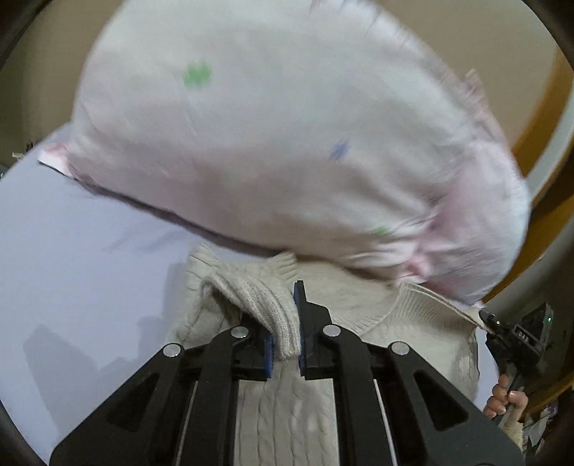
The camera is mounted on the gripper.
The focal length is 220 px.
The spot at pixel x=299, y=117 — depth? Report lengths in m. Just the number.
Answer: 0.156
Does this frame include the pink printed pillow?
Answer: yes
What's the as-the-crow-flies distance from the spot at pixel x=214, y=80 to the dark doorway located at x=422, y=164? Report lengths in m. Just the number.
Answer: not in view
